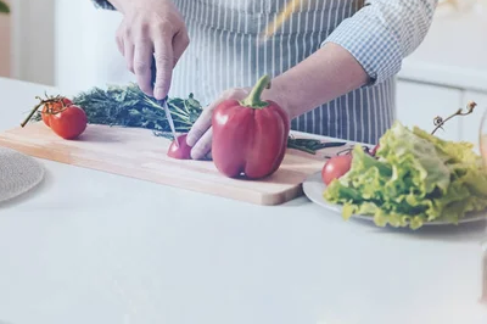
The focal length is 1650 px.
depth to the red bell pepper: 1.82 m
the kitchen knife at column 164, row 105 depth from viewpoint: 2.00 m
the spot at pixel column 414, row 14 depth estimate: 2.14 m
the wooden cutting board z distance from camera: 1.91 m
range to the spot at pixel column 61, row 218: 1.75 m
